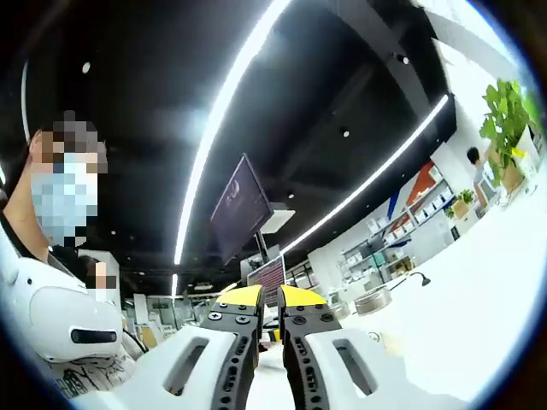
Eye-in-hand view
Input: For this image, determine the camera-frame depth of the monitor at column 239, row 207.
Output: 89 cm
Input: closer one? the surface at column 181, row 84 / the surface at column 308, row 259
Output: the surface at column 181, row 84
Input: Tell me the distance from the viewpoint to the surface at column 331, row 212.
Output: 399 cm
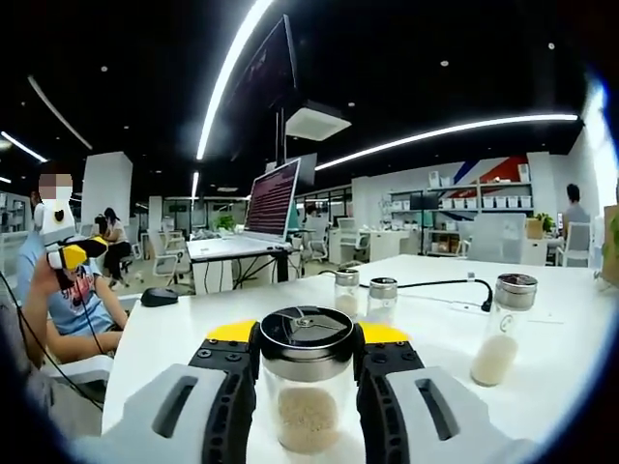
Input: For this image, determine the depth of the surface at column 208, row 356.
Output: 6 cm
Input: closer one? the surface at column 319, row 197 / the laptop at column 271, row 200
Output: the laptop at column 271, row 200
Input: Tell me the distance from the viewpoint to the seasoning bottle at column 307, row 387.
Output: 8 cm
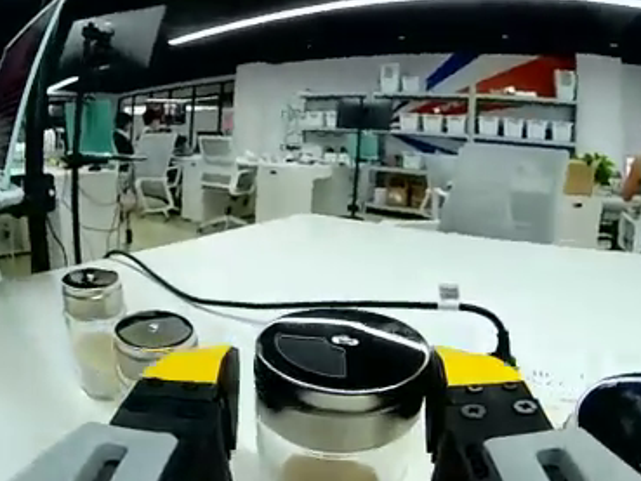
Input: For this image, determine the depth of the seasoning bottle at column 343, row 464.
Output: 9 cm
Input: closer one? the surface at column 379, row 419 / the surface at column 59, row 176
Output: the surface at column 379, row 419
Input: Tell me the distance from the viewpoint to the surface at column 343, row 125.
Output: 369 cm
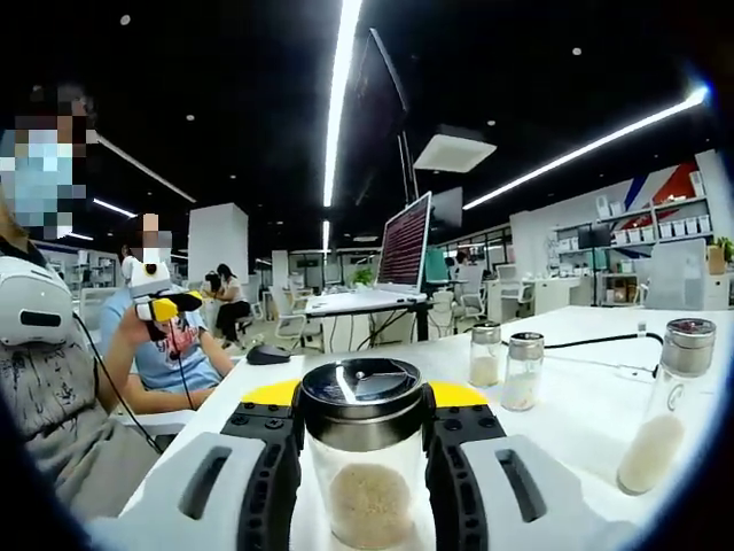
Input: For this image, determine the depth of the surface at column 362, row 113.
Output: 65 cm
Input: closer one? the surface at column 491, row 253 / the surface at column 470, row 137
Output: the surface at column 470, row 137
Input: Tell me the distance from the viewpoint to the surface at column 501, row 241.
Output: 469 cm
